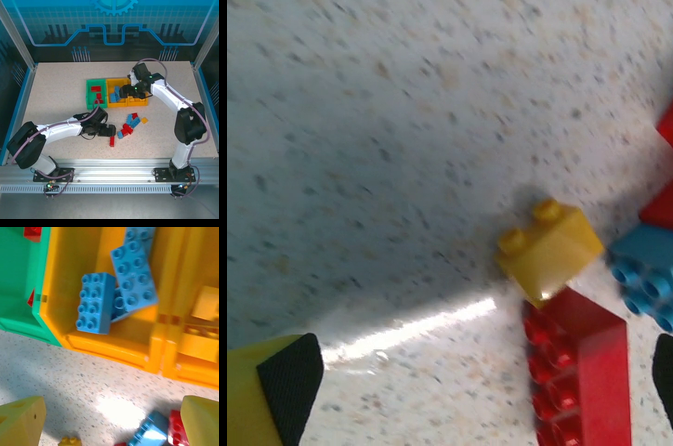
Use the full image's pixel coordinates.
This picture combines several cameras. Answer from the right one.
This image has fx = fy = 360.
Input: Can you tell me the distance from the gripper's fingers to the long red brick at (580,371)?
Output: 35 mm.
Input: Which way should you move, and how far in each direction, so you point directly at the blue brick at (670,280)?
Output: Right by 60 mm, then up by 2 mm.
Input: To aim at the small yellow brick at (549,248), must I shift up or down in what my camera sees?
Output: Up.
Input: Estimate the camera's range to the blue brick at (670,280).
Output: 118 mm.
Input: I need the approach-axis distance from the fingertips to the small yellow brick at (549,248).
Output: 34 mm.
